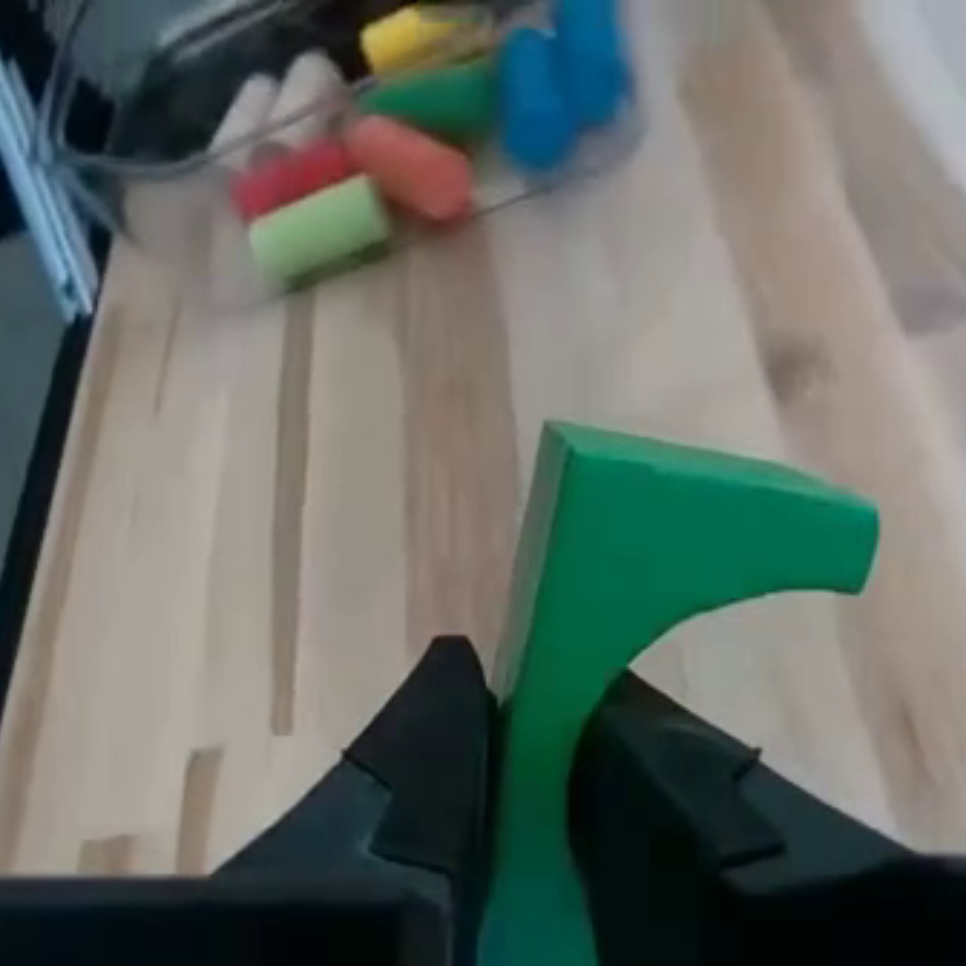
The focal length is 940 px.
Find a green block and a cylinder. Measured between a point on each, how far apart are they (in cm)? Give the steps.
Green block: at (671, 530), depth ≈ 8.4 cm
Cylinder: at (326, 228), depth ≈ 41.5 cm
Difference in the image plane ≈ 15.1 cm
Depth difference = 41.5 − 8.4 = 33.1 cm
Total distance = √(difference in the image plane² + depth difference²) = √(15.1² + 33.1²) = 36.4 cm
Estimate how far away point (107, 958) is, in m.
0.04
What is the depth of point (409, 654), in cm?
31.4
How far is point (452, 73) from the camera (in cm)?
42.1
